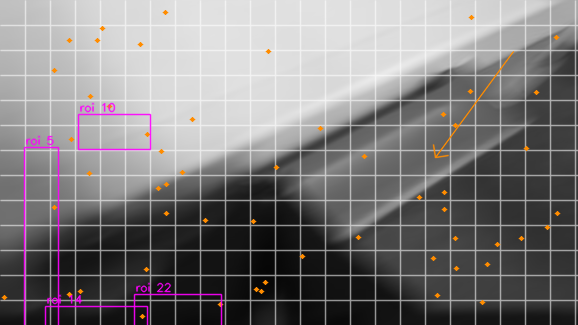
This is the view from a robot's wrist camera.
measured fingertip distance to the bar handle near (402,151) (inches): 2.0
